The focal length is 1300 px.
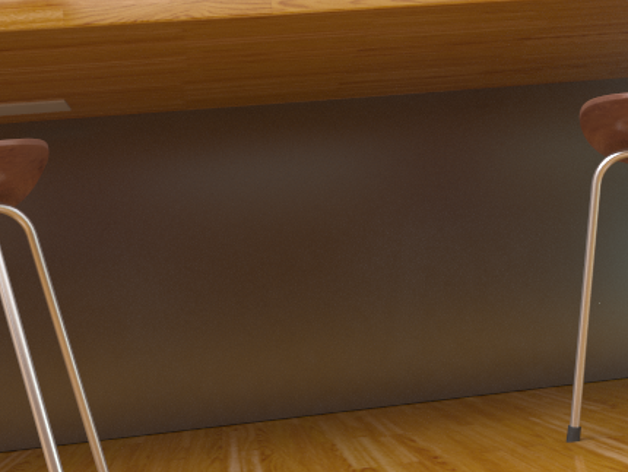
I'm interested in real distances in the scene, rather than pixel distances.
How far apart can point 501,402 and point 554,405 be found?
0.16 metres

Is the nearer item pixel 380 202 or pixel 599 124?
pixel 599 124

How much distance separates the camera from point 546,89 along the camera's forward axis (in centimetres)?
237

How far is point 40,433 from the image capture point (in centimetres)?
120

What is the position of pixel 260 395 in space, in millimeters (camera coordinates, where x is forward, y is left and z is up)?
(2311, 94, -283)

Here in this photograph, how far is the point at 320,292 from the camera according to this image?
2328mm

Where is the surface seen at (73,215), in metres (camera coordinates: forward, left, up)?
(2.31, 0.41, 0.03)

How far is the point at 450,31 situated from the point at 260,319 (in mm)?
728

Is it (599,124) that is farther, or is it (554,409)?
(554,409)

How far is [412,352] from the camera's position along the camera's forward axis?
2334 mm

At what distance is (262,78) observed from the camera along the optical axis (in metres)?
2.06

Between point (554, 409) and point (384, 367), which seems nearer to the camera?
point (554, 409)

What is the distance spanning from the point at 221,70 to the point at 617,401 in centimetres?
79

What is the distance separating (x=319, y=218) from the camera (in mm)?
2334

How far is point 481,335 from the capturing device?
7.69ft

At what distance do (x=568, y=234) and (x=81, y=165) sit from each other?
88 centimetres

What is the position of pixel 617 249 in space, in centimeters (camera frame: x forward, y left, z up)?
(237, -56, -2)

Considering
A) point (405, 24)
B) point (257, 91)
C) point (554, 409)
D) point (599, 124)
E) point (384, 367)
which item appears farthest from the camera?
point (384, 367)

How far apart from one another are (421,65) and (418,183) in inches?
13.3

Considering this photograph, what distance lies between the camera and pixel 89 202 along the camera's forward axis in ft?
7.57

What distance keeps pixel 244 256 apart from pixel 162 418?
0.32 metres

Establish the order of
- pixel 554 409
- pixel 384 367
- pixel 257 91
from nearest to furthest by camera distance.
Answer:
pixel 554 409 → pixel 257 91 → pixel 384 367

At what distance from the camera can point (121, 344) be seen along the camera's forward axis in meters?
2.30
